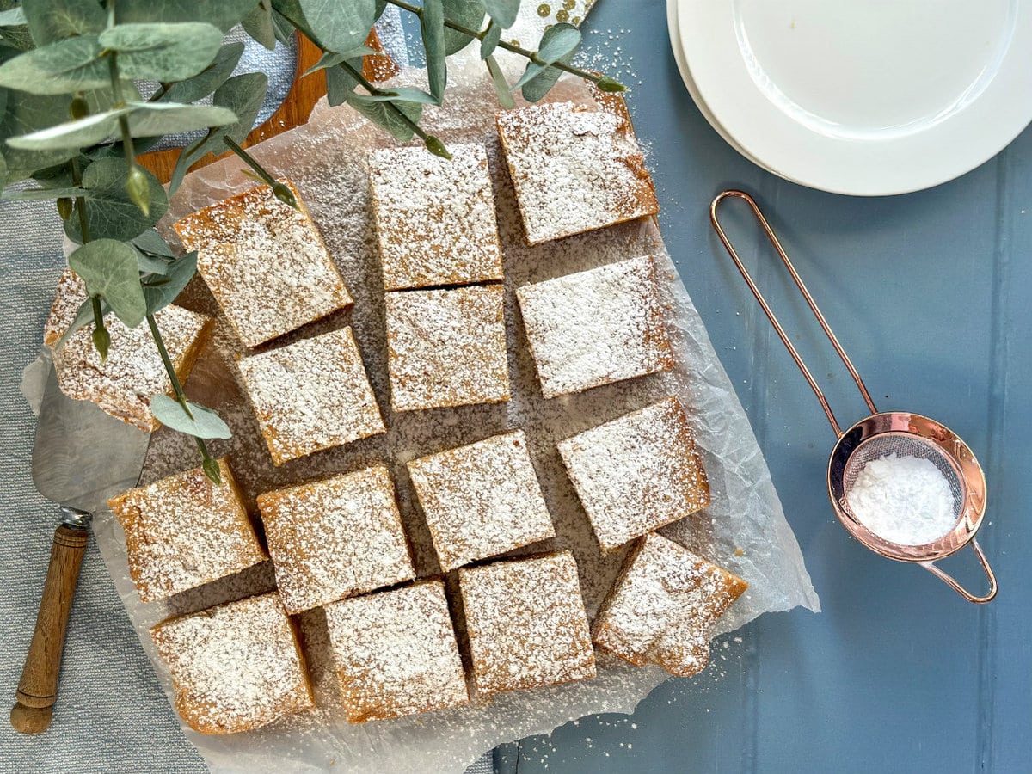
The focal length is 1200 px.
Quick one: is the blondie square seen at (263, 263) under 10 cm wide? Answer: Yes.
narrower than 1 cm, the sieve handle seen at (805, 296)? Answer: No.
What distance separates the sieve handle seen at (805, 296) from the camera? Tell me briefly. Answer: 56.9 cm, roughly.
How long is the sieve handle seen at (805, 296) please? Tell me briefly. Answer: 12.4 cm.
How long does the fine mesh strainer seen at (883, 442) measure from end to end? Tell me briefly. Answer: Roughly 22.7 cm at its longest.
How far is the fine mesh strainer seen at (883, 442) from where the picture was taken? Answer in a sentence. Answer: The camera is 56.7 cm from the fine mesh strainer seen at (883, 442).
